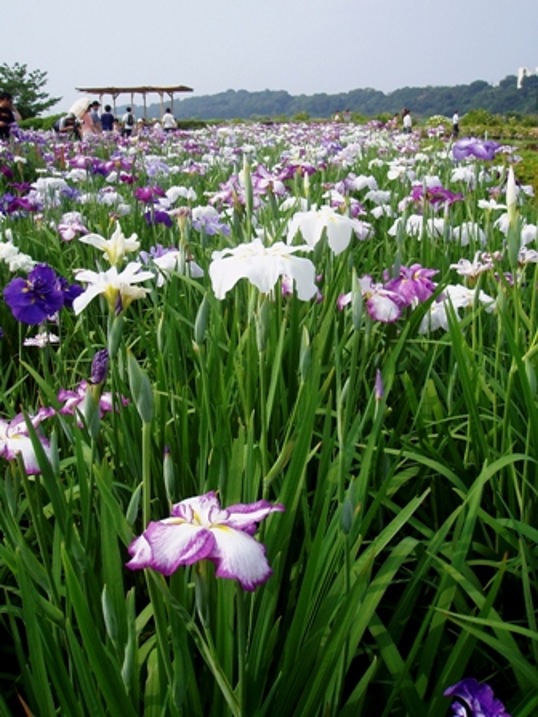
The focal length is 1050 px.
> Is it the spot at pixel (269, 535) or the white and purple iris flower at (207, 540) that's farther from the camera?
That would be the spot at pixel (269, 535).
> Can you tell me which is farther away, the ruffled white petal at (239, 557) or the spot at pixel (124, 285)?
The spot at pixel (124, 285) is further away.
> Distance of the purple-edged white petal at (173, 546) from the lens? Use m.
1.022 metres.
> distance the purple-edged white petal at (173, 546) and the ruffled white petal at (239, 557)
Use m.
Roughly 0.065 metres.
